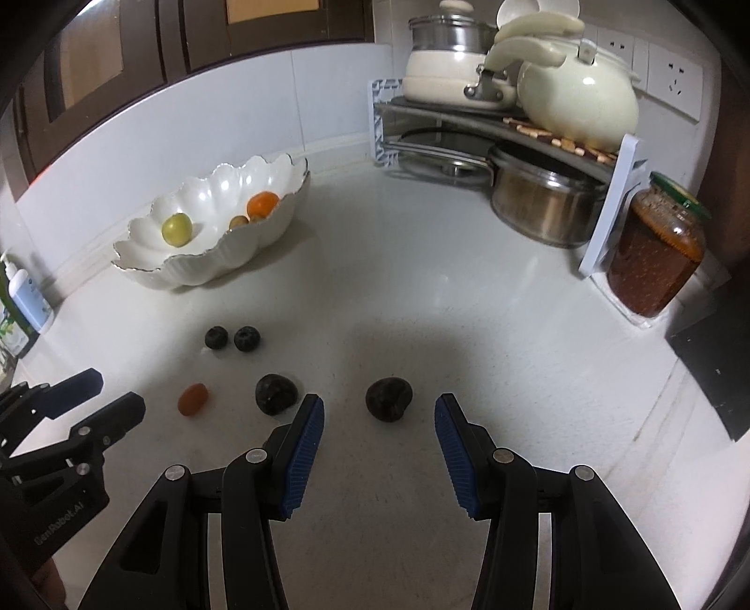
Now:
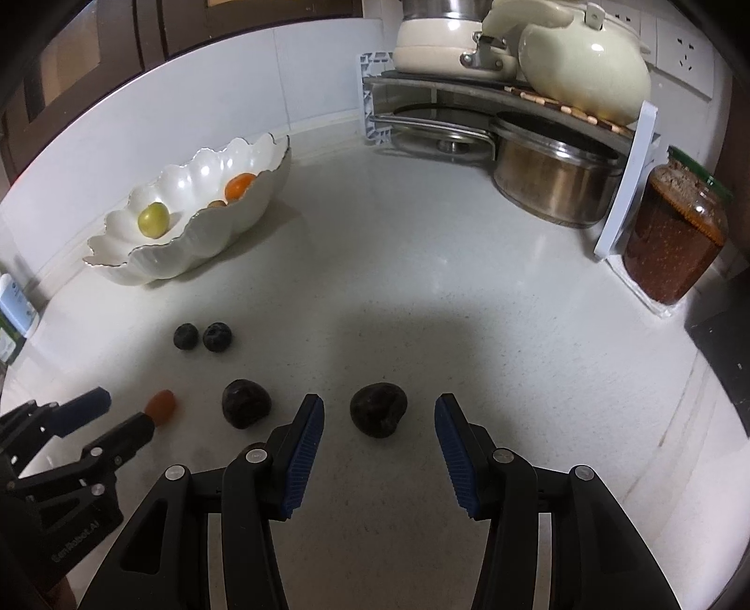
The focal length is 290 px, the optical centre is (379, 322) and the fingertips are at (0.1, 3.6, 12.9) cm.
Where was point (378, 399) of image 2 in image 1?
[389, 390]
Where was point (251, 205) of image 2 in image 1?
[276, 224]
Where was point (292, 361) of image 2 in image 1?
[314, 360]
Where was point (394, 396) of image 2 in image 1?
[403, 387]
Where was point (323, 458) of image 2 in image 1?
[329, 455]
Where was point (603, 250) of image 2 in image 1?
[587, 268]
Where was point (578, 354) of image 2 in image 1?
[560, 359]
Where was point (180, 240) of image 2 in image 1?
[213, 252]
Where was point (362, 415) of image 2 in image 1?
[376, 404]
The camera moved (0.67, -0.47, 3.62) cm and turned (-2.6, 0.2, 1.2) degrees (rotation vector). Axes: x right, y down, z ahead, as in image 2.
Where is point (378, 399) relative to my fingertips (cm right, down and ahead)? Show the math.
Match in image 1: (389, 390)
Lens distortion: small
Without the rotation = (389, 390) rotated by (2.6, -0.2, -1.2) degrees = (389, 376)
Disparity in y = 376 - 399 = -23 px
Pixels from centre = 376 - 322 = 54 px
Depth = (focal length * move down - pixels from centre * move ahead) / disparity = (290 * (-0.47) - 54 * 3.62) / (-23) = (-136.3 - 195.48) / (-23) = -331.78 / (-23) = 14.4 cm
Right of the camera = (x - centre x) * depth / focal length = (378 - 379) * 14.4 / 290 = 0.0 cm
Down from the camera = (y - centre y) * depth / focal length = (399 - 322) * 14.4 / 290 = 3.8 cm
Offset = (right, down, depth) - fingertips = (0.0, 3.8, 14.4) - (0.1, 3.6, 12.9) = (-0.1, 0.2, 1.5) cm
Would the fingertips close on that exact spot? maybe
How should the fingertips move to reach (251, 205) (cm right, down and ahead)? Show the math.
Match in image 1: (276, 224)
Lens distortion: too large to triangulate
Depth ≈ 22.2 cm
Right of the camera ≈ -11.3 cm
Down from the camera ≈ -10.2 cm
Offset = (right, down, depth) - fingertips = (-11.3, -10.2, 22.2) - (0.1, 3.6, 12.9) = (-11.4, -13.8, 9.3) cm
Would the fingertips close on that exact spot? no
